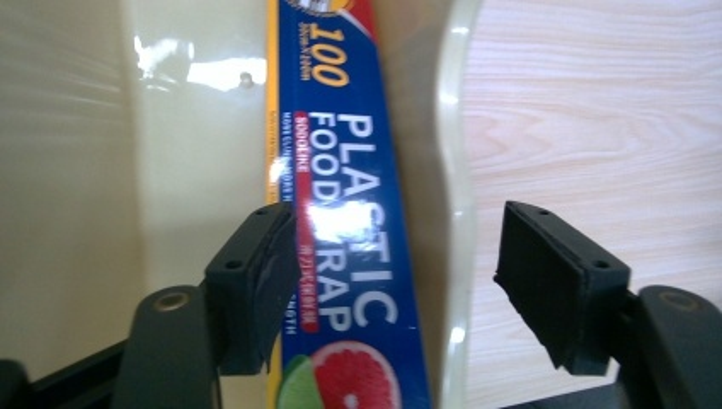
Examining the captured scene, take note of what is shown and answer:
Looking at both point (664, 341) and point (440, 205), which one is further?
point (440, 205)

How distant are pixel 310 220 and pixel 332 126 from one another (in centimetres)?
4.5

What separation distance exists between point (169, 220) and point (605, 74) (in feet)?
1.15

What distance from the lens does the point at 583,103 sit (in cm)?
29.8

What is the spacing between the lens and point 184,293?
6.7 cm

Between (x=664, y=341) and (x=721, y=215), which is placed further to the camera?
(x=721, y=215)

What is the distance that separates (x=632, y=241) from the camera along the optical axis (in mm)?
339

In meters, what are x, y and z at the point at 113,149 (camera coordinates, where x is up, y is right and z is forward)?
(0.031, -0.139, 0.205)

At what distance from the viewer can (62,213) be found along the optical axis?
0.535 ft

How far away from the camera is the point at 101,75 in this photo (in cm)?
19.6

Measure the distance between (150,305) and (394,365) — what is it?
0.09 metres

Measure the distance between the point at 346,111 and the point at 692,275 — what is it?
409mm

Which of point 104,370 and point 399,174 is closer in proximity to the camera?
point 104,370

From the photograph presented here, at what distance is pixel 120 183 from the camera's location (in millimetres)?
213

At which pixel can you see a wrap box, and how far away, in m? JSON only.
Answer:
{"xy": [349, 222], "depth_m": 0.139}

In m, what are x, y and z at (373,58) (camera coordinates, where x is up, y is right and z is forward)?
(0.067, 0.006, 0.168)

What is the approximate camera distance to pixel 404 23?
15.0cm

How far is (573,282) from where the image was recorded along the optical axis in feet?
0.24
